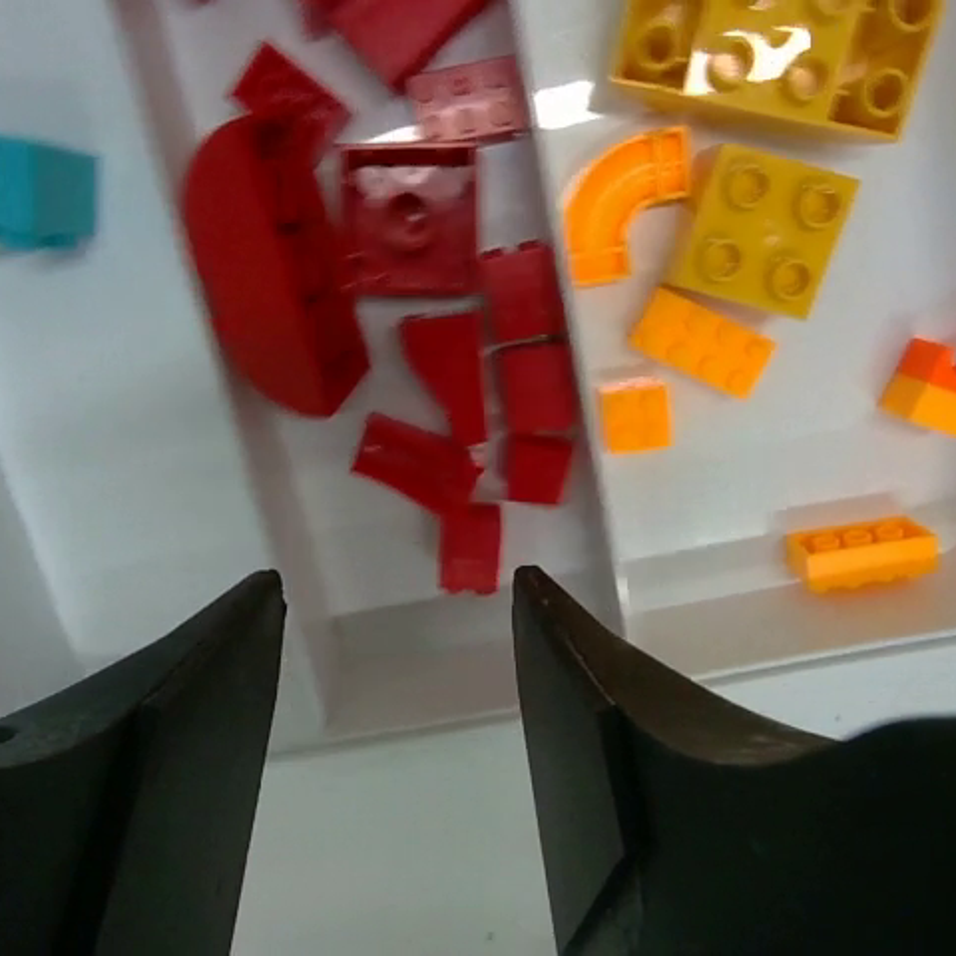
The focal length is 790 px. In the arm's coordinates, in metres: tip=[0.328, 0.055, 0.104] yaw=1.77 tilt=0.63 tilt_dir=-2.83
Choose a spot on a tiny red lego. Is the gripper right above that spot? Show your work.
Tiny red lego: at (409, 190)
Going straight down, the gripper lands at: (421, 505)
Offset right in the image ≈ -0.001 m
Offset up in the image ≈ 0.076 m
Image right, in the arm's axes = (cos(yaw), sin(yaw)) = (cos(1.77), sin(1.77)) = (-0.198, 0.980)
Image up, in the arm's axes = (-sin(yaw), cos(yaw)) = (-0.980, -0.198)
Move = offset right × image right + offset up × image up = -0.001 × (-0.198, 0.980) + 0.076 × (-0.980, -0.198) = (-0.074, -0.016) m
Goal = tip + move = (0.328, 0.055) + (-0.074, -0.016) = (0.254, 0.039) m
Distance to move = √((-0.074)² + (-0.016)²) = 0.076 m
Lined up (within 0.02 m)? 0.076 ≥ 0.02, so no
